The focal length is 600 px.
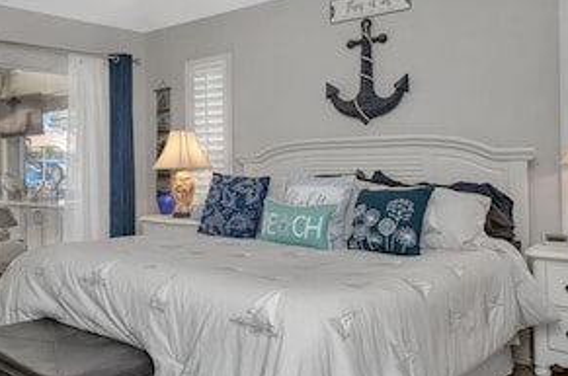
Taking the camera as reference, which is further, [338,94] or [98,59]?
[98,59]

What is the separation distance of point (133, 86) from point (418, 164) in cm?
294

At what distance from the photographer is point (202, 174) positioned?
5.37 meters

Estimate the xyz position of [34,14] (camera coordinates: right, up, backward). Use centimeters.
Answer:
(-213, 148, -481)

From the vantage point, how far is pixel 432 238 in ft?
11.0

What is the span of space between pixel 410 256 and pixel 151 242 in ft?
4.56

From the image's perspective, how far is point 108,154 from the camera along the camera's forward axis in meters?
5.42

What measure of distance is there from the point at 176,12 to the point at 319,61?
1.65m

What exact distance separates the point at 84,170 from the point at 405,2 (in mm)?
3028

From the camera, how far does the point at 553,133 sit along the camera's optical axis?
3.64 meters

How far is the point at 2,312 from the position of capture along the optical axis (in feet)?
9.96

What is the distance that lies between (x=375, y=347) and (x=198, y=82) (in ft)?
12.1

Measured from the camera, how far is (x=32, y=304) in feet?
9.54

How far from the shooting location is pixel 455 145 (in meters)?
3.93

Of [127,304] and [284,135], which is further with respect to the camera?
[284,135]

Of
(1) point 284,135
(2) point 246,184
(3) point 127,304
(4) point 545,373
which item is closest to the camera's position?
(3) point 127,304

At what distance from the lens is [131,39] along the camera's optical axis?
5.67 meters

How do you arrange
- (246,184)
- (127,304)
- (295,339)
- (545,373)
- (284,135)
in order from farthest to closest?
1. (284,135)
2. (246,184)
3. (545,373)
4. (127,304)
5. (295,339)

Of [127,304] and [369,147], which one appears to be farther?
[369,147]

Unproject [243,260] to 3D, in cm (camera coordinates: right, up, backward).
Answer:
(-21, -34, -289)

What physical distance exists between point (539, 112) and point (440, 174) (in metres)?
0.68

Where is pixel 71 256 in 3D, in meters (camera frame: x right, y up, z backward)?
(-1.05, -0.33, -2.88)

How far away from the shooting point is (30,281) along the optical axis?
116 inches
